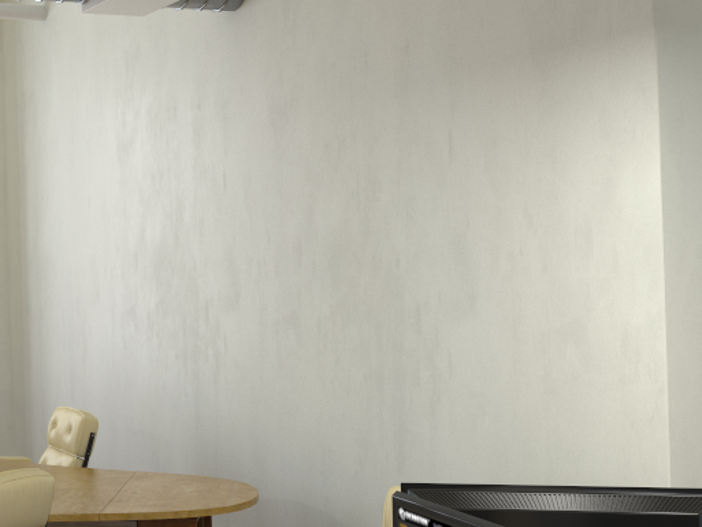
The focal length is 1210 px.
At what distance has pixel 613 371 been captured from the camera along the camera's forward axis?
5.30 meters

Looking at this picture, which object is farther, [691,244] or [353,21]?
[353,21]

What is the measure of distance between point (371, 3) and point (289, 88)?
0.80 metres

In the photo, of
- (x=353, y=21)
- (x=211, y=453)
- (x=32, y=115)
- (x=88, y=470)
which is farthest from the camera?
(x=32, y=115)

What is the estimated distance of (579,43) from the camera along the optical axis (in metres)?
5.40

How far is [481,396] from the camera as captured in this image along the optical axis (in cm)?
588

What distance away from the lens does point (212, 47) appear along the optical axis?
7.69 m

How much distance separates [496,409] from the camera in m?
5.81

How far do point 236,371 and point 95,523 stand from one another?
5.72ft

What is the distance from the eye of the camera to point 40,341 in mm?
10064

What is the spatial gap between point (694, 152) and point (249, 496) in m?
2.61

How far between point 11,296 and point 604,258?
6582 millimetres

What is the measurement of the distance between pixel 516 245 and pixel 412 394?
100 centimetres

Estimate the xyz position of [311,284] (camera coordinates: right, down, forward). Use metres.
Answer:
(-0.22, 0.11, 6.91)

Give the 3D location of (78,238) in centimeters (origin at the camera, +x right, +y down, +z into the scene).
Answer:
(-207, -19, 939)

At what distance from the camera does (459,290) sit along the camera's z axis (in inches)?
235

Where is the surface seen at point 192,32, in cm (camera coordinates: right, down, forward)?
(-99, -150, 789)

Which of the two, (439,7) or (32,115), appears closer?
(439,7)

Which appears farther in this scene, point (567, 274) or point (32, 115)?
point (32, 115)

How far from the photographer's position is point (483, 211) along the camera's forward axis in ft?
19.2

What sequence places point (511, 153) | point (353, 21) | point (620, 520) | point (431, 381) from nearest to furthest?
point (620, 520), point (511, 153), point (431, 381), point (353, 21)

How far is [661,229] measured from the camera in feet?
16.8

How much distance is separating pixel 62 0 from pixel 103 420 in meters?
3.56
